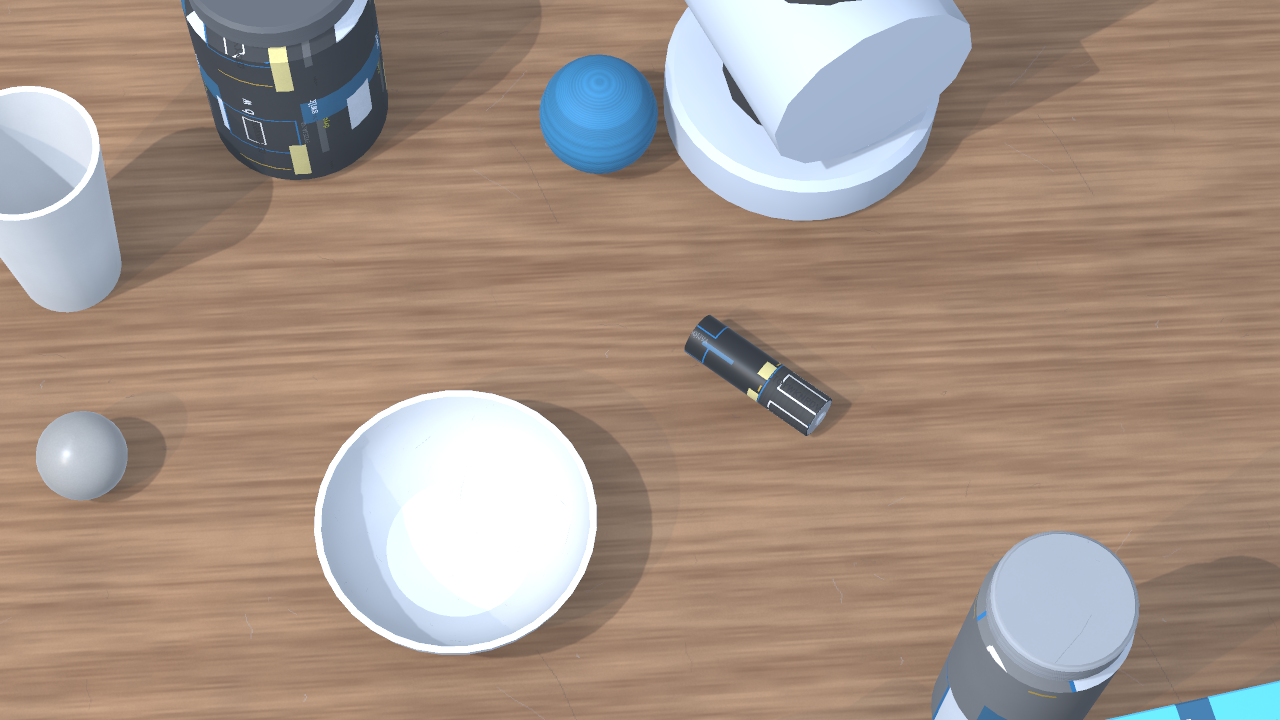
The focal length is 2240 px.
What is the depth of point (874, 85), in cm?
100.2
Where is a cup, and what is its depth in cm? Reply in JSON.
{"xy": [38, 175], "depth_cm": 103.0}
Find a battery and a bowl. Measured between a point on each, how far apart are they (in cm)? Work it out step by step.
Battery: at (758, 375), depth ≈ 102.4 cm
Bowl: at (455, 522), depth ≈ 100.6 cm
Offset in the image plane ≈ 15.2 cm
Depth offset = 102.4 − 100.6 = 1.8 cm
Total distance = √(offset in the image plane² + depth offset²) = √(15.2² + 1.8²) = 15.3 cm
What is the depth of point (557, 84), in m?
1.05
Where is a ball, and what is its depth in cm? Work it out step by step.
Position in the image: (598, 114)
Edge pixels: (572, 61), (624, 166)
Apparent size = √((624 − 572)² + (166 − 61)²) = 117 px
Physical size ≈ 5.5 cm
Distance = focal length × physical size ÷ apparent size = 2240 × 5.5 ÷ 117 = 105.3 cm
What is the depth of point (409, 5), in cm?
113.1
